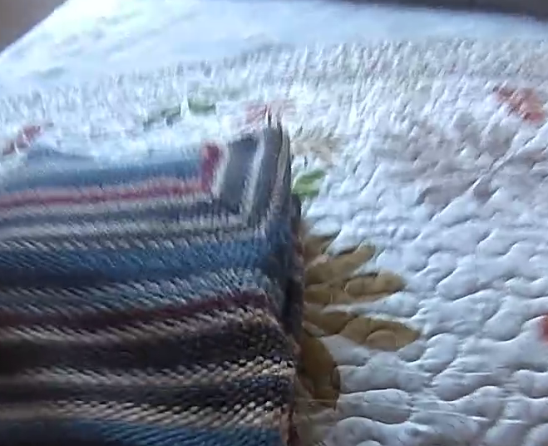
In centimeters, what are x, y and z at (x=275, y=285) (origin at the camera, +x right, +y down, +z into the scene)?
(0.1, 2.9, 23.7)

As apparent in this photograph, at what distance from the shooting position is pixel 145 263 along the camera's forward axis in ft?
0.829

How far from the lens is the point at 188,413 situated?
7.72 inches

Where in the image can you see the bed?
[547,384]

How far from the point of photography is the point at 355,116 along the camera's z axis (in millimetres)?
511

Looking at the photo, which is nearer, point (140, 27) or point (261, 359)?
point (261, 359)

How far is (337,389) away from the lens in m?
0.249

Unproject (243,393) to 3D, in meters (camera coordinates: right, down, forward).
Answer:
(-0.012, 0.068, 0.199)

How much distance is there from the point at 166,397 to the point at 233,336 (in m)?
0.039

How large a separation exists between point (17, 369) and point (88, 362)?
0.040m

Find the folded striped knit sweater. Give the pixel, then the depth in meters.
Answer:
[108,334], 0.226 meters

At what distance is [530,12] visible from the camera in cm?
78.5

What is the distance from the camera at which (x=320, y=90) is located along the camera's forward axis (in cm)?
58.3

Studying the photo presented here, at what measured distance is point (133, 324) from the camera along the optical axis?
22.8cm

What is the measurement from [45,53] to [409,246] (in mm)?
1027

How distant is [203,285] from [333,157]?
0.235 meters

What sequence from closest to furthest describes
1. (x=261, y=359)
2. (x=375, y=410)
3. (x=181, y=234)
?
(x=261, y=359), (x=375, y=410), (x=181, y=234)

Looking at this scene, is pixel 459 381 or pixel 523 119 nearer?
pixel 459 381

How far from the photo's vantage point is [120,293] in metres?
0.240
